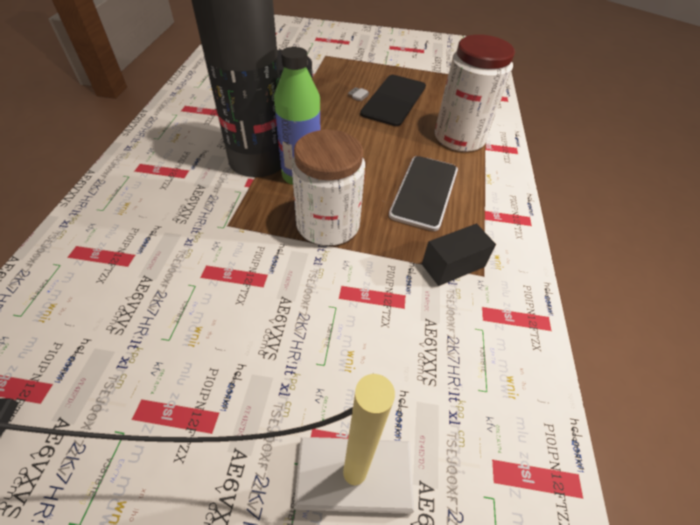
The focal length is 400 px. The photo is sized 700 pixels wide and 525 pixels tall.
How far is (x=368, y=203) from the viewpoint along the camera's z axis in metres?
0.561

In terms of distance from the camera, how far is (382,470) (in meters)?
0.337

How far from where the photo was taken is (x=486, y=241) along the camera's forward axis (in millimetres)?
466

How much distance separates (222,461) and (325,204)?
0.270 m

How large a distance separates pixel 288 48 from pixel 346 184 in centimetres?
17.9

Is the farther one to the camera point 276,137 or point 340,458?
point 276,137

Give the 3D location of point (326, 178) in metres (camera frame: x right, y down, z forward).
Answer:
(-0.024, -0.088, 0.424)

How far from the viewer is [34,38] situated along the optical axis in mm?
2149

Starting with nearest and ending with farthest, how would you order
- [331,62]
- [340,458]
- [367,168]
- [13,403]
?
[340,458] < [13,403] < [367,168] < [331,62]

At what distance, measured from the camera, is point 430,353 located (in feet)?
1.384

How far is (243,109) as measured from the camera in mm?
501

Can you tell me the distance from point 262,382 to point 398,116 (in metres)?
0.499

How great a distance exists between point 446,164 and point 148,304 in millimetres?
451

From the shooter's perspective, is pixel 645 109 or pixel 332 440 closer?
pixel 332 440

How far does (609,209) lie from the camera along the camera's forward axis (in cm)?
150.7

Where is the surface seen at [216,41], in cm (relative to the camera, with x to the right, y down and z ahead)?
(-14.6, -24.2, 44.1)

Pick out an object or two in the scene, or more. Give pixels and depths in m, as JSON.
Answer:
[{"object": "phone", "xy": [393, 100], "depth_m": 0.722}, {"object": "bottle", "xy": [295, 106], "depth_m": 0.482}, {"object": "block", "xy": [458, 254], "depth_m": 0.452}, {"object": "jar", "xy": [473, 91], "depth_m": 0.565}]

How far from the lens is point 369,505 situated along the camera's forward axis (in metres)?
0.320
